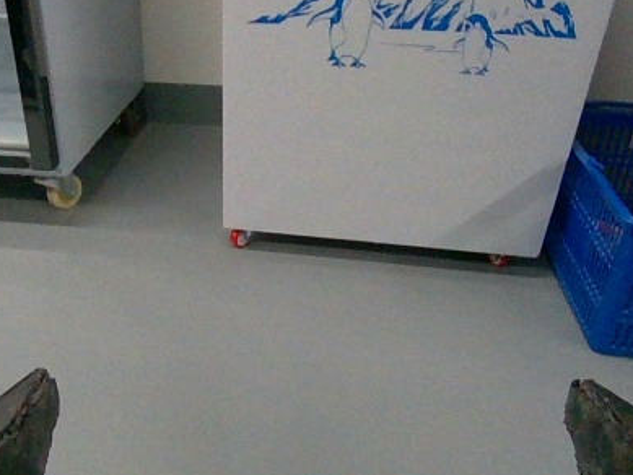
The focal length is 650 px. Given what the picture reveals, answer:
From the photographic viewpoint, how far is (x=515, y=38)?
0.844 m

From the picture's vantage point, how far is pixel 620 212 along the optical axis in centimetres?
79.4

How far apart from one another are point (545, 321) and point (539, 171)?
20.8cm

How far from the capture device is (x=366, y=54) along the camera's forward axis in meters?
0.847

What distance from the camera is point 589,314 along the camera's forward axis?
89.0cm

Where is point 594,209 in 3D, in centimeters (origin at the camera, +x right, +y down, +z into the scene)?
(36.4, -3.7, 89.7)

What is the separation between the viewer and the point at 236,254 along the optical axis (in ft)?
3.363

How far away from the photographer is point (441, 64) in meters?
0.851

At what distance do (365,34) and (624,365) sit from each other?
1.764ft

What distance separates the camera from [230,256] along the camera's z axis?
1019 millimetres

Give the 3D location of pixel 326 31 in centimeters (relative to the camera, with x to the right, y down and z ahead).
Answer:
(1.1, -26.1, 84.0)

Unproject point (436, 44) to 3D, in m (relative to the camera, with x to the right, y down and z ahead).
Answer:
(0.150, -0.243, 0.847)

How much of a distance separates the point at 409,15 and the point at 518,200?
0.309 m

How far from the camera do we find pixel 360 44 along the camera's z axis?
84.2cm

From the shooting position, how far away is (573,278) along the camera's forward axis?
0.942 meters
